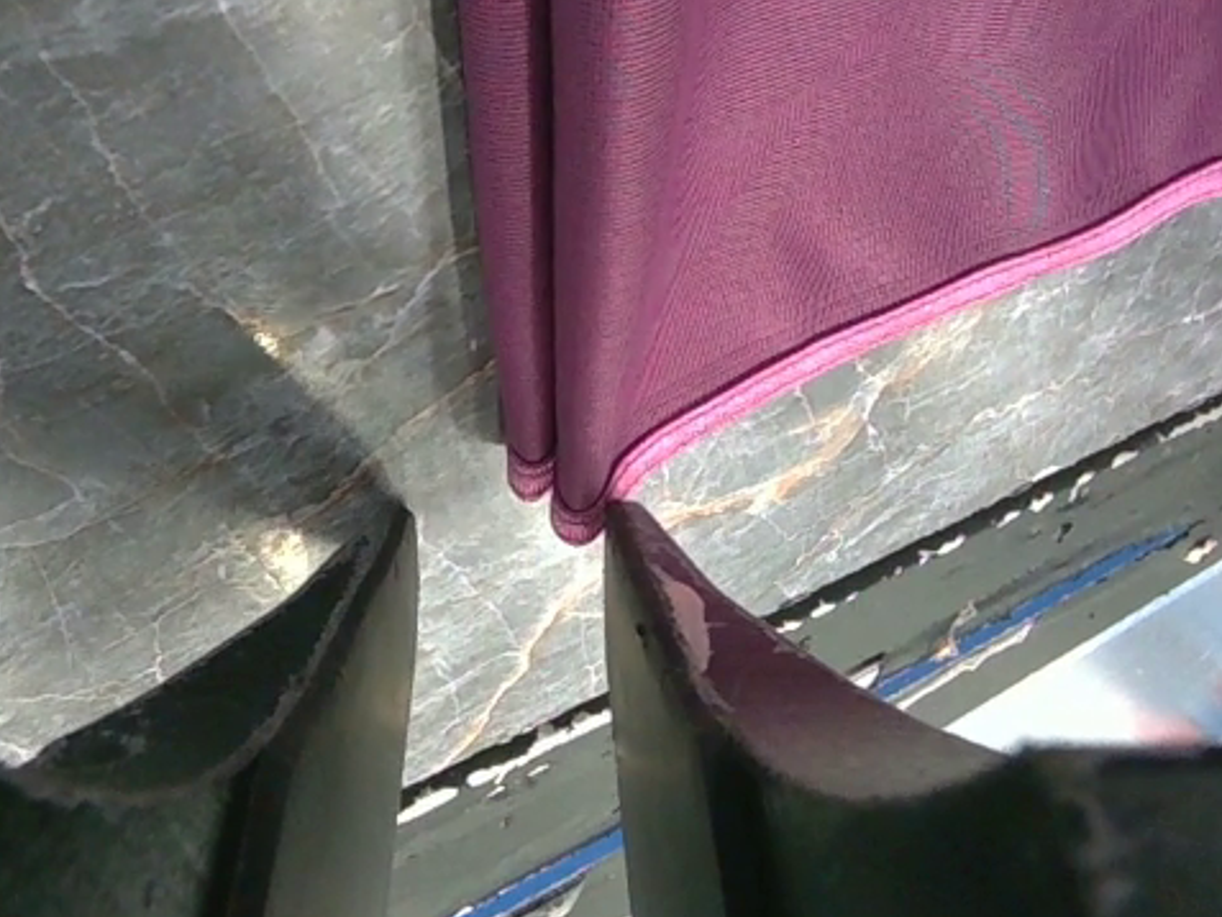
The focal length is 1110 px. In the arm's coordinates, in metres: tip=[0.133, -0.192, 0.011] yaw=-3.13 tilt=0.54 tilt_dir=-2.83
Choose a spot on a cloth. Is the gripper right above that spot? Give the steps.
Cloth: pixel (910, 16)
Spot straight below the gripper: (475, 487)
Error right in the image: about 0.059 m
Error up in the image: about 0.056 m
Image right, in the arm's axes = (cos(yaw), sin(yaw)) = (cos(-3.13), sin(-3.13)) = (-1.000, -0.012)
Image up, in the arm's axes = (-sin(yaw), cos(yaw)) = (0.012, -1.000)
Move = error right * image right + error up * image up = 0.059 * (-1.000, -0.012) + 0.056 * (0.012, -1.000) = (-0.058, -0.057) m
Goal = tip + move = (0.133, -0.192) + (-0.058, -0.057) = (0.075, -0.249) m
Length of the move = sqrt((-0.058)^2 + (-0.057)^2) = 0.081 m
Lined up (within 0.02 m)? 0.081 >= 0.02, so no
